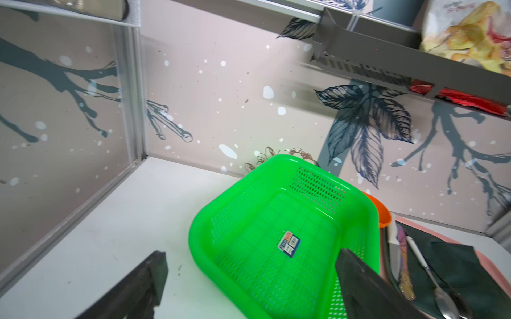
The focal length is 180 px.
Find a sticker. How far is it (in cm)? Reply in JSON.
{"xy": [290, 242], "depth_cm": 38.9}
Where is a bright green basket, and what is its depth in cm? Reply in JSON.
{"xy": [290, 196], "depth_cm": 50.9}
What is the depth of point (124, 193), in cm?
40.4
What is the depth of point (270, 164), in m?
0.449
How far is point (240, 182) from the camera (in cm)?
37.0
